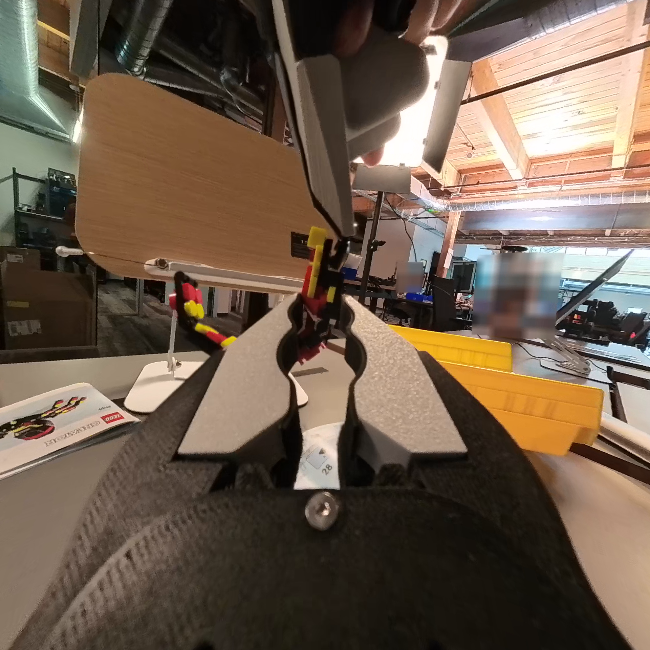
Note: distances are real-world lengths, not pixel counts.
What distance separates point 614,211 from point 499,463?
6763 mm

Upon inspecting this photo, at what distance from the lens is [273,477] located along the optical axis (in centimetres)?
22.1

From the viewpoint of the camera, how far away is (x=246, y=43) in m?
2.640

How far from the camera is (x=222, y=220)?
365 millimetres

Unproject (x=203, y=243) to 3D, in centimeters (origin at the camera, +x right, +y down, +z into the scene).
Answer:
(-15.6, -10.4, 34.9)

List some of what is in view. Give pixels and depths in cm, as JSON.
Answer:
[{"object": "wooden board", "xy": [182, 197], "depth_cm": 33.8}, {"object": "closed booklet", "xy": [52, 422], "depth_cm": 25.4}]

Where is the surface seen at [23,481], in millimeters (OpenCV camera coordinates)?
(-220, 114, 199)

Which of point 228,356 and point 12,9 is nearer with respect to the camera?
point 228,356

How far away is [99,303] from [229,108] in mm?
3122

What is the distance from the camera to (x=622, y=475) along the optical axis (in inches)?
13.54

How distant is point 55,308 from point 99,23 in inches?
76.62

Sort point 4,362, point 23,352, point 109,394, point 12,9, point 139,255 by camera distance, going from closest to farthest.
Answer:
point 139,255, point 109,394, point 4,362, point 23,352, point 12,9

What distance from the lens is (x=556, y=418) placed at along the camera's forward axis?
33.5 centimetres

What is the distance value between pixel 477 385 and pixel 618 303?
6.284 meters

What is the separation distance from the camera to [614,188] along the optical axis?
13.708 ft

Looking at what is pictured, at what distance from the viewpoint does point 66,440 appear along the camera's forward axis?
9.28 inches

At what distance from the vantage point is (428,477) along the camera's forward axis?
0.197 ft

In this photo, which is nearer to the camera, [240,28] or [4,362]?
[4,362]
